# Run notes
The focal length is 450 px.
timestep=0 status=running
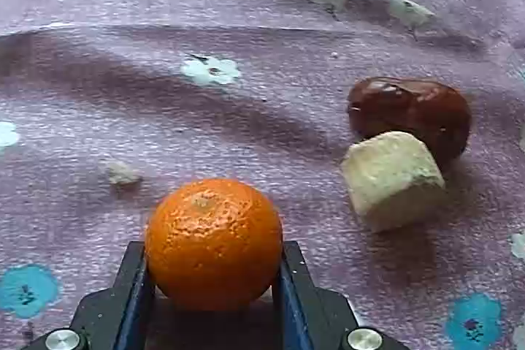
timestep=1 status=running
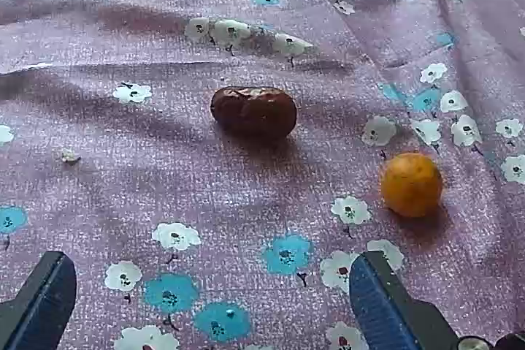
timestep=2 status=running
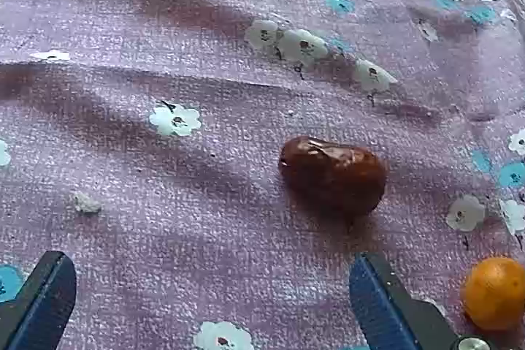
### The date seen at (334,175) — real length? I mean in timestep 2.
4.6 centimeters

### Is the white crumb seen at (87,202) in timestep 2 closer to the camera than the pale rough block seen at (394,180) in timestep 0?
no

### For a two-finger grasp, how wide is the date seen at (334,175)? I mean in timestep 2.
2.9 centimeters

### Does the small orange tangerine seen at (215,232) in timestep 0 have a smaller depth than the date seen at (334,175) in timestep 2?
yes

